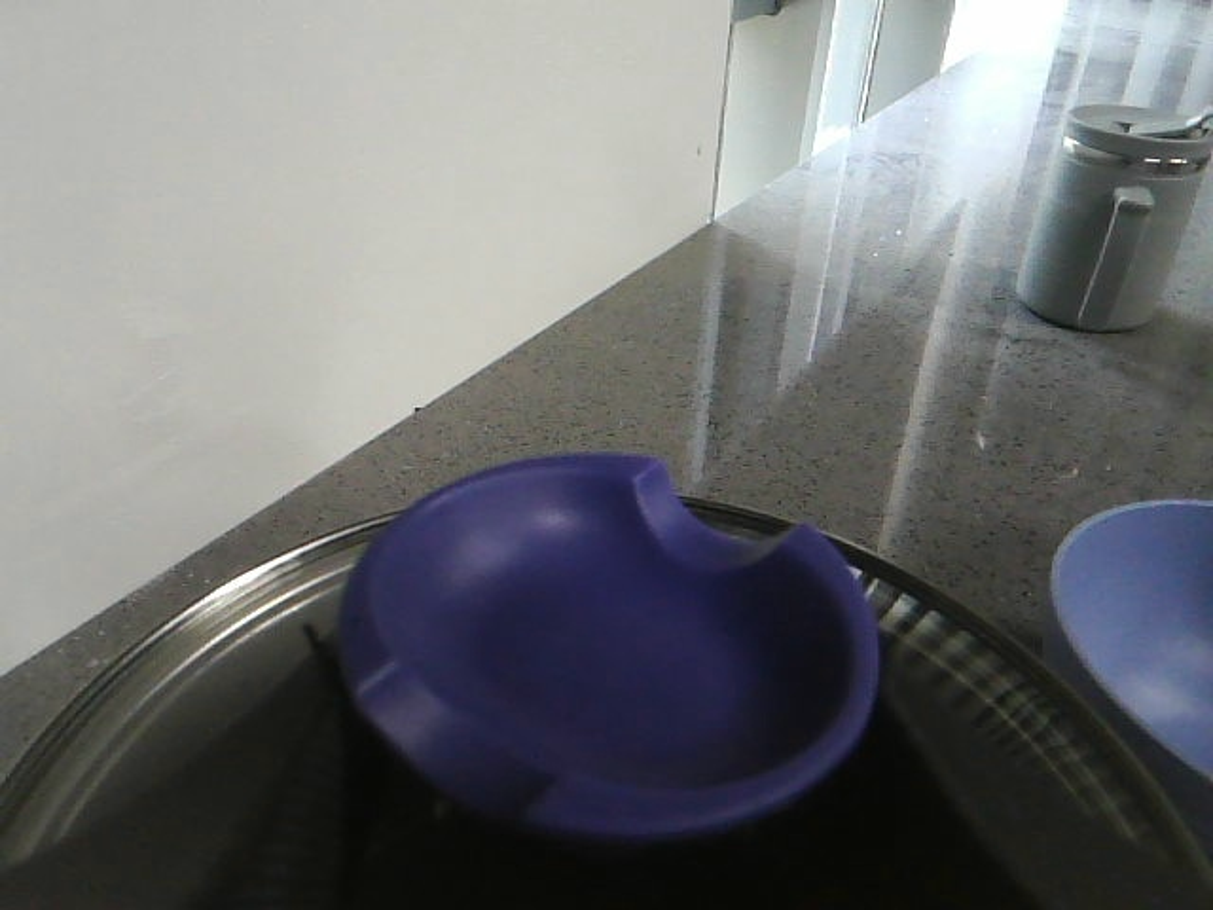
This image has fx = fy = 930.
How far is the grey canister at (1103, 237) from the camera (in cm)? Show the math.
Physical span ≈ 14.2 cm
Opposite edges: (1073, 327), (1149, 108)
Span in pixels = sqrt((1149 - 1073)^2 + (327 - 108)^2) = 232 px
Distance = focal length * physical span / span in pixels = 930 * 14.2 / 232 = 56.9 cm
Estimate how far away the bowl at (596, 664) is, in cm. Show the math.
Physical span ≈ 5.8 cm
Opposite edges: (340, 648), (876, 648)
Span in pixels = 876 - 340 = 536 px
Distance = focal length * physical span / span in pixels = 930 * 5.8 / 536 = 10.1 cm
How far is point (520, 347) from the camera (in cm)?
55.2
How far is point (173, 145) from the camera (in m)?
0.32
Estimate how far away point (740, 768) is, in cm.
9.9
